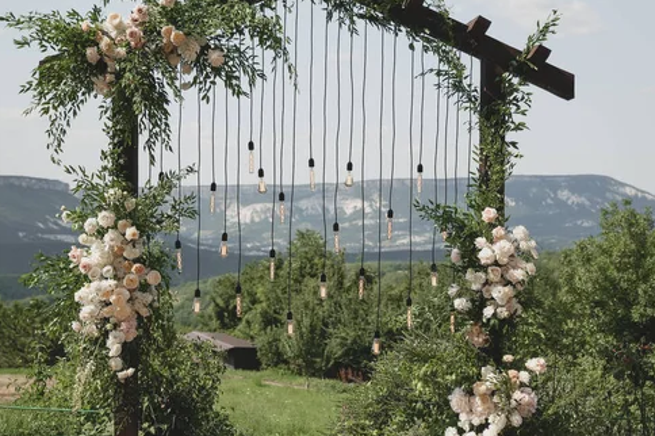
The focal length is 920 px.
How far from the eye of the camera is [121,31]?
23.4 feet

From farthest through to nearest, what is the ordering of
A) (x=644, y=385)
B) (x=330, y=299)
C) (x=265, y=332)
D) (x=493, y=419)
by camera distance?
1. (x=265, y=332)
2. (x=330, y=299)
3. (x=644, y=385)
4. (x=493, y=419)

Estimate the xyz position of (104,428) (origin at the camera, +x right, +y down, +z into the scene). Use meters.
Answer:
(-1.85, 1.75, 7.61)

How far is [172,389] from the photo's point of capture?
25.7 ft

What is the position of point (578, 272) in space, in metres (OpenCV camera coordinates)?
(8.30, 1.81, 30.62)

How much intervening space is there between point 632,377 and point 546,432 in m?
1.26

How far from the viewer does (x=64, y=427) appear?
784 centimetres

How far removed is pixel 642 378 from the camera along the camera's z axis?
824 centimetres

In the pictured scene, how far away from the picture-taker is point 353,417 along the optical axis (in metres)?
9.15

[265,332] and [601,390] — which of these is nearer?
[601,390]

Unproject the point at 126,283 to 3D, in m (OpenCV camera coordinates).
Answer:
(-1.52, 0.50, 6.90)

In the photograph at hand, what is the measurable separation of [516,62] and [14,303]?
21.9m

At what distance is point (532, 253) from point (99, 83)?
368cm

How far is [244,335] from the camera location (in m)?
33.6

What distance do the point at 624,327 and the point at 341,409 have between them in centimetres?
2213

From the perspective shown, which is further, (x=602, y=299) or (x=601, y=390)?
(x=602, y=299)

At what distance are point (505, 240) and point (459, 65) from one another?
1.65 meters

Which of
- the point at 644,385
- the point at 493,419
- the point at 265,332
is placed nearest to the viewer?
the point at 493,419

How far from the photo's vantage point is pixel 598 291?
97.9ft

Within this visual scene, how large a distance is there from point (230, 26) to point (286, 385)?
1586 centimetres

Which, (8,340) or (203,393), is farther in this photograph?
(8,340)

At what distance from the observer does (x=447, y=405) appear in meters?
7.46

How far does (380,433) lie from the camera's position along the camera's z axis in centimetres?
875
